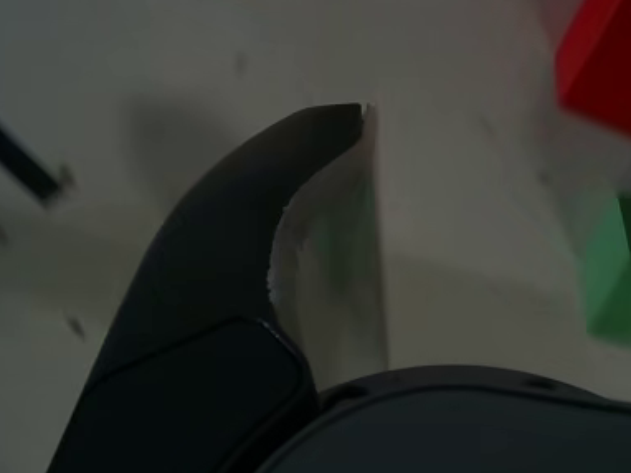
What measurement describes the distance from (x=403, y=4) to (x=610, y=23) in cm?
7.5

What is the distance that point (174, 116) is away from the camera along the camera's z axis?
26.8 cm

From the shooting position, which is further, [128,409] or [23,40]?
[23,40]

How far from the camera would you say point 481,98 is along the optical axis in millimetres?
227

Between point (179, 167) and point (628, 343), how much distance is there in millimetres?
193

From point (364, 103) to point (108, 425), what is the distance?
7.44 inches

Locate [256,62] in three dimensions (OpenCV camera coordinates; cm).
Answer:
(-2.2, -6.6, 24.3)

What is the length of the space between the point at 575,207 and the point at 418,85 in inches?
3.09

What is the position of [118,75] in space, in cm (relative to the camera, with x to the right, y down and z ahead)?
(-8.0, -6.5, 26.3)

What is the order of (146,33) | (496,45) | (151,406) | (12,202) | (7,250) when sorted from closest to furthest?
(151,406)
(496,45)
(146,33)
(12,202)
(7,250)

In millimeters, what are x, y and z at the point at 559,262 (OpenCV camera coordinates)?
(101, 11, 261)

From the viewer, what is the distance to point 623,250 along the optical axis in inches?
8.28

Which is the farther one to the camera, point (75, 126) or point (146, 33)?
point (75, 126)

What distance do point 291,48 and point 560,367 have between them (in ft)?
0.62

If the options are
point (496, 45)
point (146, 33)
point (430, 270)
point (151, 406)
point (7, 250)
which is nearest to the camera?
point (151, 406)

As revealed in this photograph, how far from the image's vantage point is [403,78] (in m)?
0.23

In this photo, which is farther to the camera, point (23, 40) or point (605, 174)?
point (23, 40)

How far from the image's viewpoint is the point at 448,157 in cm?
24.5

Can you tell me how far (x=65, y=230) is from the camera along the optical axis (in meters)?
0.33

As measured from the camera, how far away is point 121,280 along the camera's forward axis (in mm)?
339

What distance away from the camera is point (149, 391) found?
0.07 m

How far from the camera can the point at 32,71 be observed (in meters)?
0.27

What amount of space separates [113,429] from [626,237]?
0.19 metres
